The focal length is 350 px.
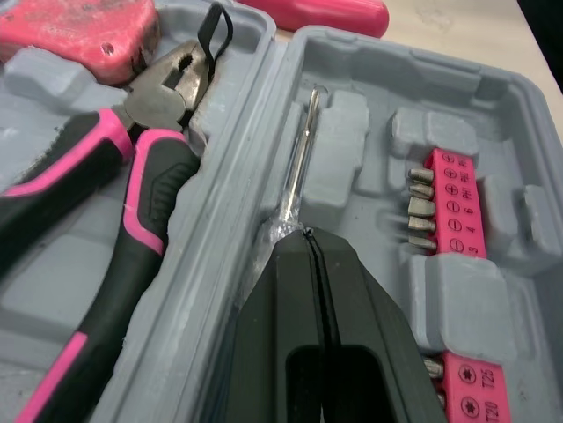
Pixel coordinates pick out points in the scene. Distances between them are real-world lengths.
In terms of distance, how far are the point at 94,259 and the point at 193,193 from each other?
0.112ft

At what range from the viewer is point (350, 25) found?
0.19 meters

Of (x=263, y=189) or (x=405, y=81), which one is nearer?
(x=263, y=189)

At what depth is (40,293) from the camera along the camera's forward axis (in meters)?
0.09

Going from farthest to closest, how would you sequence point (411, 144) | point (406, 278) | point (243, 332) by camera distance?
point (411, 144) > point (406, 278) > point (243, 332)

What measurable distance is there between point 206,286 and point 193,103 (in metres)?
0.07

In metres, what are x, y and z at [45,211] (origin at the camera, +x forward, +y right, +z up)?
(0.100, -0.069, 0.000)

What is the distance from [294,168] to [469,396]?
0.272 ft

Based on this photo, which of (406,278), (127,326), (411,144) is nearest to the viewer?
(127,326)

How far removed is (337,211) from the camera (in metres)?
0.11

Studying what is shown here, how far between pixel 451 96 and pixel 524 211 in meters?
0.07

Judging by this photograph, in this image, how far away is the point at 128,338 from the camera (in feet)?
0.27

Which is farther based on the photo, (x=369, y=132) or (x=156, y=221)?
(x=369, y=132)

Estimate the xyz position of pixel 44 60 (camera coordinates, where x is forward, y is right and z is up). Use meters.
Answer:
(0.132, -0.091, 0.058)

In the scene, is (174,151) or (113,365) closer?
(113,365)

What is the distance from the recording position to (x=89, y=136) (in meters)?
0.11

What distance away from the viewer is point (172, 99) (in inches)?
5.09

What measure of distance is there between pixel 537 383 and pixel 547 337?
0.050ft

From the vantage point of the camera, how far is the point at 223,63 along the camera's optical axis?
0.485ft

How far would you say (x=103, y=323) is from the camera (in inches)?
3.22

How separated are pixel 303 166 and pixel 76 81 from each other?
0.09 meters

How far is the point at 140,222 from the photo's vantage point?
0.319ft

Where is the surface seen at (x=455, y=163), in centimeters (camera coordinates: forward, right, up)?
(13.1, 6.6, 1.8)
